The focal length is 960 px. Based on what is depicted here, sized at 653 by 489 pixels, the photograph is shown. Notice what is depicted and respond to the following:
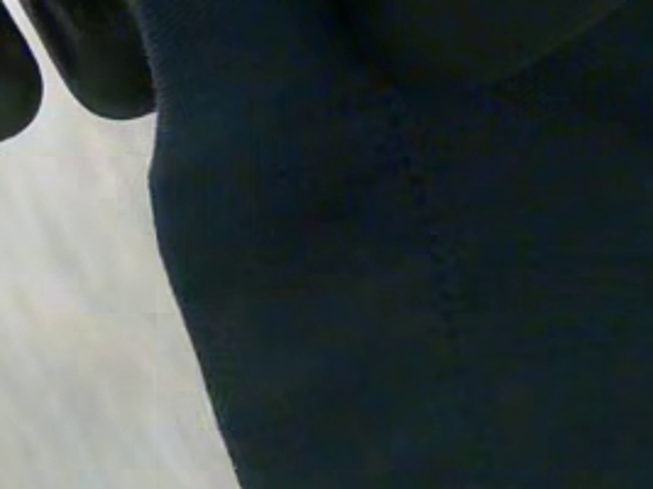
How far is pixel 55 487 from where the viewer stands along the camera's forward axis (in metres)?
0.543

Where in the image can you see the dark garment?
(624, 341)

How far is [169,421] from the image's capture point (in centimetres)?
56.3

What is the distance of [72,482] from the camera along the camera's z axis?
54.5cm

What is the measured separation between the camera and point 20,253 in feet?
1.878
